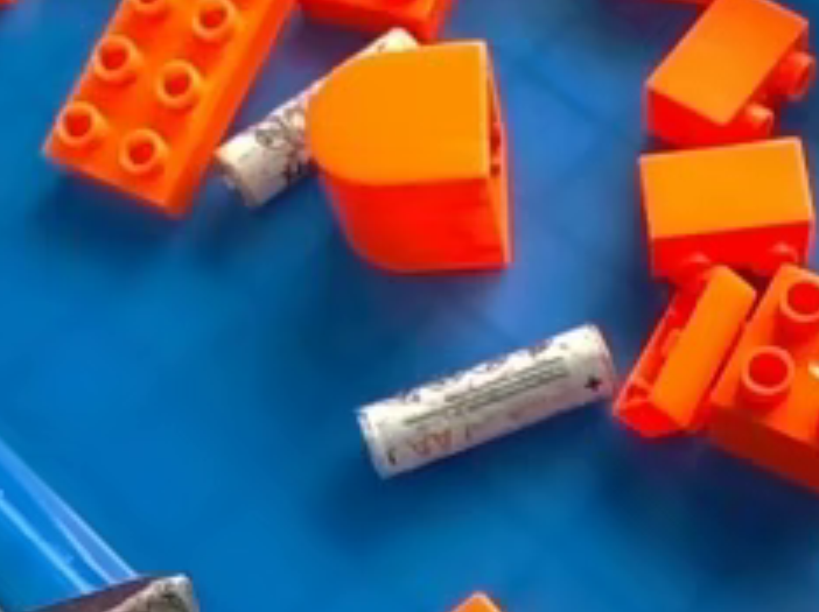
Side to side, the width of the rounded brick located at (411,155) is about 3.3 centimetres.
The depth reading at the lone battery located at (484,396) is 24.5 centimetres.
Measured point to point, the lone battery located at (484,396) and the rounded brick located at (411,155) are 4.4 centimetres apart.
